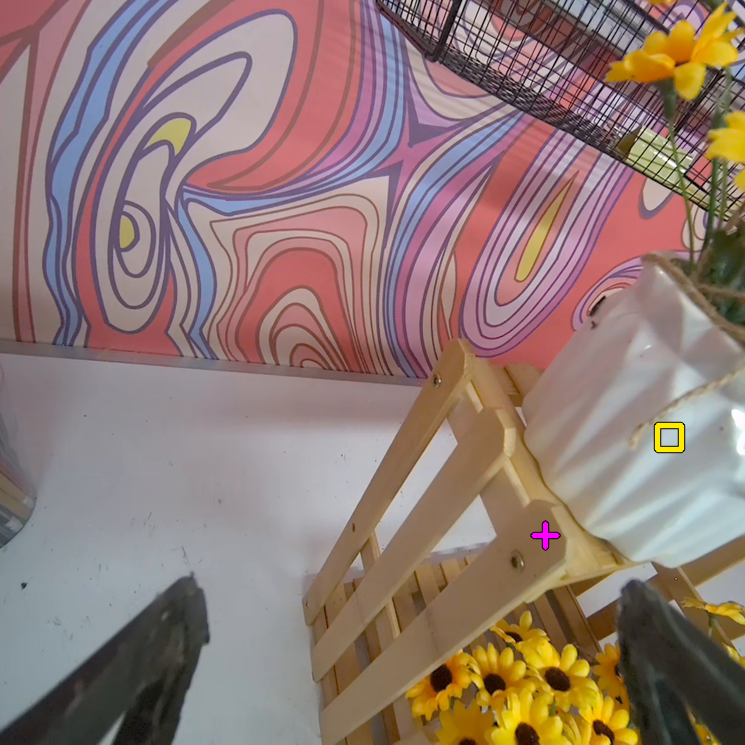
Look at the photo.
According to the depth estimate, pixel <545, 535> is 136 mm from the camera.
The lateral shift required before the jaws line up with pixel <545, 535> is 46 mm right.
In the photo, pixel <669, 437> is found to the right of the gripper.
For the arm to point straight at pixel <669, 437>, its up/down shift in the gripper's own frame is 12 mm up.
